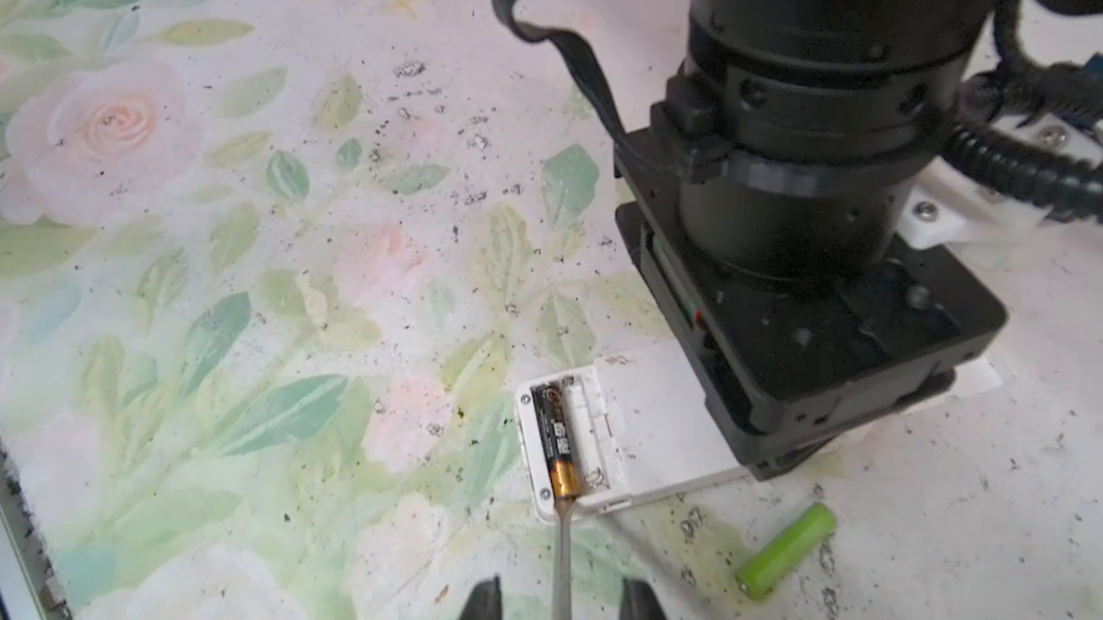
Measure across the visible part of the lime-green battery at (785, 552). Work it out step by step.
Real span ≈ 4.4 cm
Edge pixels: (741, 591), (831, 513)
Apparent span = √((831 - 741)² + (591 - 513)²) = 119 px
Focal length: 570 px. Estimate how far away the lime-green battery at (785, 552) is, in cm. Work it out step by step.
Distance = focal length · real span / apparent span = 570 · 4.4 / 119 = 21.1 cm
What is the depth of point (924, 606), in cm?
20.9
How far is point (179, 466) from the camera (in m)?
0.227
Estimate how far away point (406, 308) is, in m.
0.262
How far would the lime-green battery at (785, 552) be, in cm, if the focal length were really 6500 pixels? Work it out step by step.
Distance = focal length · real span / apparent span = 6500 · 4.4 / 119 = 240.3 cm
